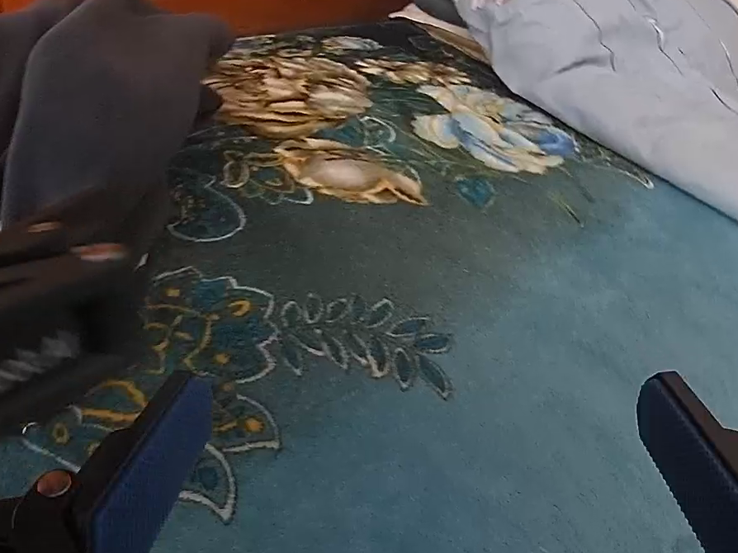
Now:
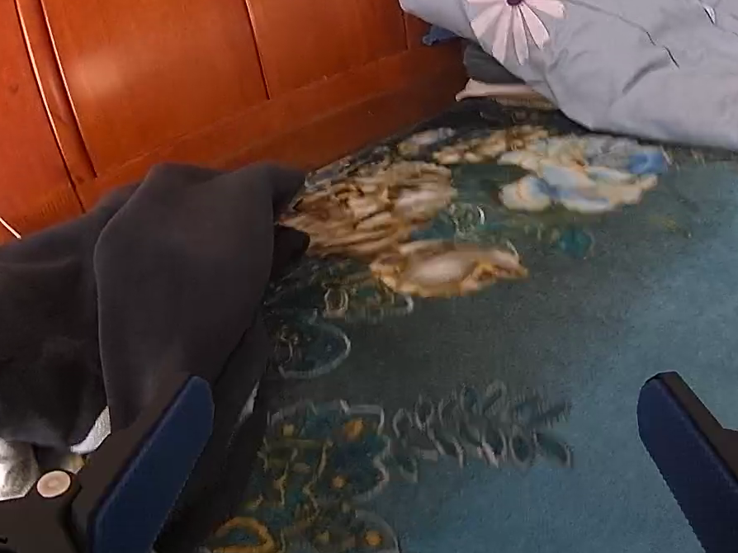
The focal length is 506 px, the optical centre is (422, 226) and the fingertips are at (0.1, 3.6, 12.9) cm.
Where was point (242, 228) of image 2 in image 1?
[178, 75]
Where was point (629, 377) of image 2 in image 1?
[509, 333]
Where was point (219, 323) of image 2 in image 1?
[133, 162]
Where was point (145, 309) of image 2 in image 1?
[61, 126]
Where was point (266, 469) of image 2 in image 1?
[146, 330]
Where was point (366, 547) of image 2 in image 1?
[246, 433]
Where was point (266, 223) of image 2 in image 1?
[195, 71]
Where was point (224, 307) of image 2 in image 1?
[140, 145]
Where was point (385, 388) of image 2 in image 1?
[276, 275]
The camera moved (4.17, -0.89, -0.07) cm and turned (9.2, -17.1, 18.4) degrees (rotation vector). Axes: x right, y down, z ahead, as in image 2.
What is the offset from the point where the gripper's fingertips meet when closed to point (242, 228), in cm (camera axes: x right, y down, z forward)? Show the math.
In image 1: (178, 75)
Lens distortion: too large to triangulate
Depth ~ 32.7 cm
Right of the camera ~ -12.2 cm
Down from the camera ~ 0.1 cm
Offset = (right, down, depth) - fingertips = (-12.2, 0.1, 32.7) - (0.1, 3.6, 12.9) = (-12.3, -3.5, 19.8) cm
Would the fingertips close on that exact spot? no
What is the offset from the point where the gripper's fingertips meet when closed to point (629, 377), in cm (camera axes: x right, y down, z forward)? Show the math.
In image 1: (509, 333)
Lens distortion: too large to triangulate
Depth ~ 24.6 cm
Right of the camera ~ 11.1 cm
Down from the camera ~ 8.1 cm
Offset = (right, down, depth) - fingertips = (11.1, 8.1, 24.6) - (0.1, 3.6, 12.9) = (11.0, 4.5, 11.7) cm
Would the fingertips close on that exact spot? no
